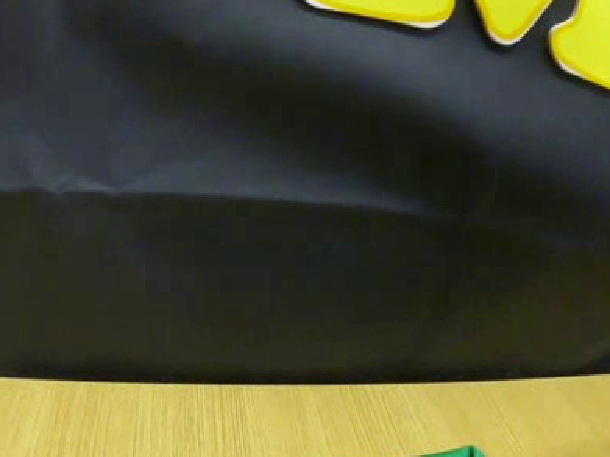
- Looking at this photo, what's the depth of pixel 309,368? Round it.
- approximately 42 cm
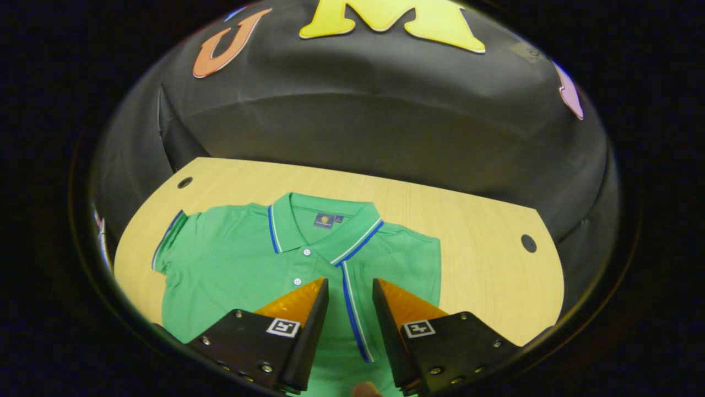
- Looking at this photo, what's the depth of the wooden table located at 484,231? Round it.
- approximately 26 cm
